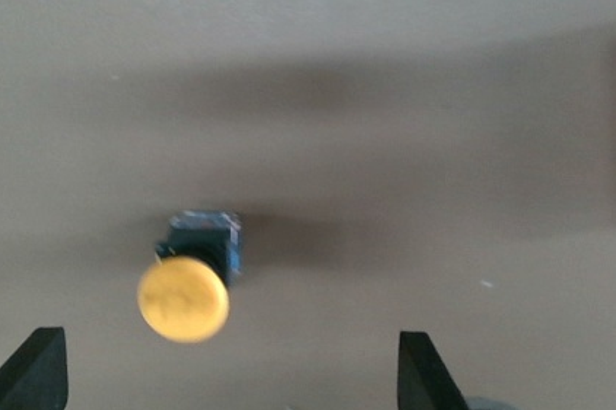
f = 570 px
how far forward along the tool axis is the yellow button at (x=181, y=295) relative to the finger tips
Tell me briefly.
Something like 8.2 cm.
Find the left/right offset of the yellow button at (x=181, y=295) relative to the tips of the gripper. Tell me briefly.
From here, 2.9 cm left.
